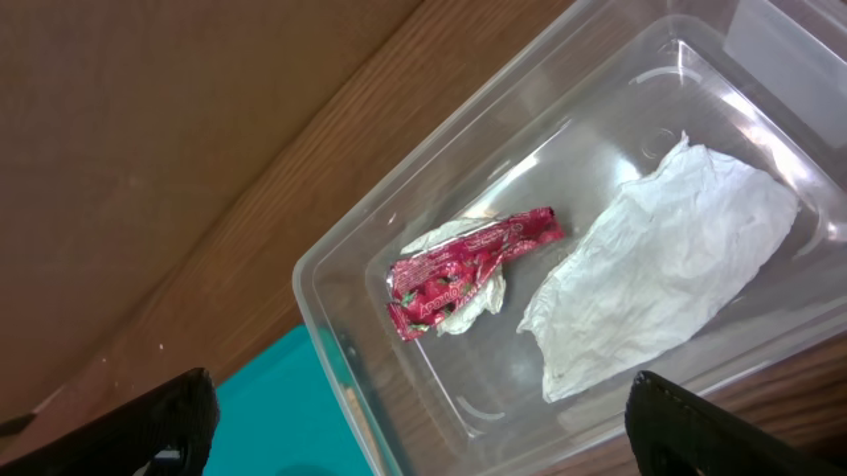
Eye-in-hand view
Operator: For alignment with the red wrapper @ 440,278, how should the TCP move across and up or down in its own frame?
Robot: right: 1.3 centimetres / down: 8.7 centimetres
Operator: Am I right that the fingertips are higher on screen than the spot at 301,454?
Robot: yes
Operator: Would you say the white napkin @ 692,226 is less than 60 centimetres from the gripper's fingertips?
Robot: yes
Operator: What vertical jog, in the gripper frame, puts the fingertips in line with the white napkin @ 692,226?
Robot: down: 3.2 centimetres
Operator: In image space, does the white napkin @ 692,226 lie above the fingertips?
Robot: yes
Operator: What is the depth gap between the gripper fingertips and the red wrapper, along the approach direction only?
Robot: 20.1 centimetres
